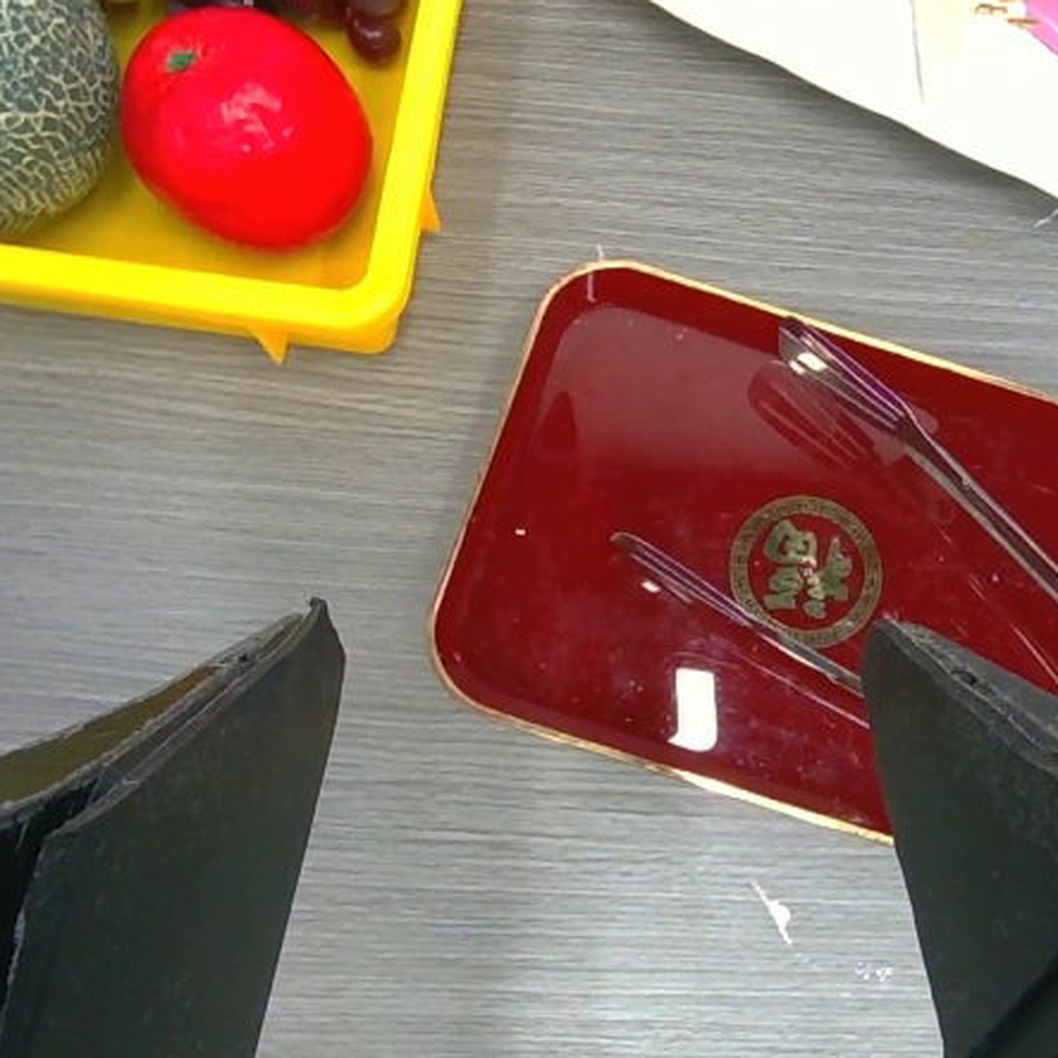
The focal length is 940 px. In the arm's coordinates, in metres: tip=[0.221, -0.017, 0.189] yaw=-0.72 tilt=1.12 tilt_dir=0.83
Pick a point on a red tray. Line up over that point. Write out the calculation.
Red tray: pixel (655, 426)
Going straight down, the gripper lands at: (587, 705)
Gap right in the picture ≈ 0.024 m
Gap up in the picture ≈ 0.100 m
Picture right, in the arm's axes = (cos(yaw), sin(yaw)) = (cos(-0.72), sin(-0.72)) = (0.752, -0.659)
Picture up, in the arm's axes = (-sin(yaw), cos(yaw)) = (0.659, 0.752)
Move = gap right · picture right + gap up · picture up = 0.024 · (0.752, -0.659) + 0.100 · (0.659, 0.752) = (0.084, 0.059) m
Target = tip + move = (0.221, -0.017) + (0.084, 0.059) = (0.305, 0.042) m
Distance to move = √(0.084² + 0.059²) = 0.103 m
Lined up before the move (within 0.02 m)? 0.103 ≥ 0.02, so no
